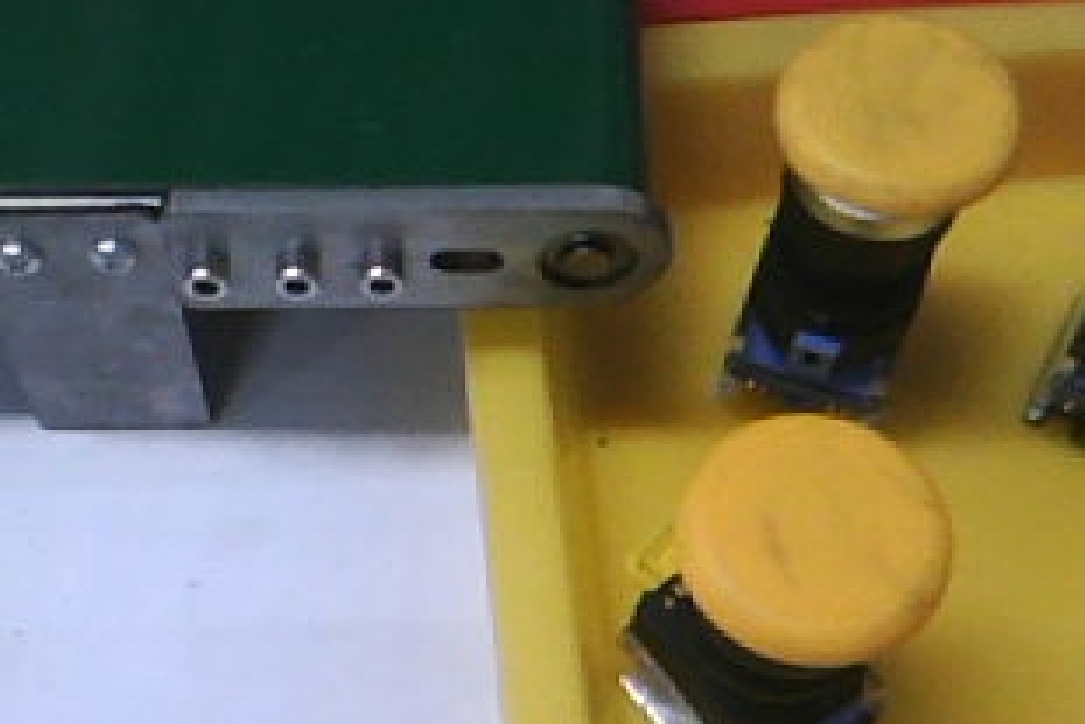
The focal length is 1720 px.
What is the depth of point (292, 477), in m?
0.33
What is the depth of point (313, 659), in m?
0.31
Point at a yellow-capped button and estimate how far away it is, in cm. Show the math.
Pixel: (817, 533)
Endpoints: (693, 480), (937, 602)
Size in the image = √((937 - 693)² + (602 - 480)²) = 273 px
Real size ≈ 3.7 cm
Distance from the camera = focal length · real size / size in the image = 1720 · 3.7 / 273 = 23.3 cm
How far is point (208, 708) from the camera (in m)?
0.31
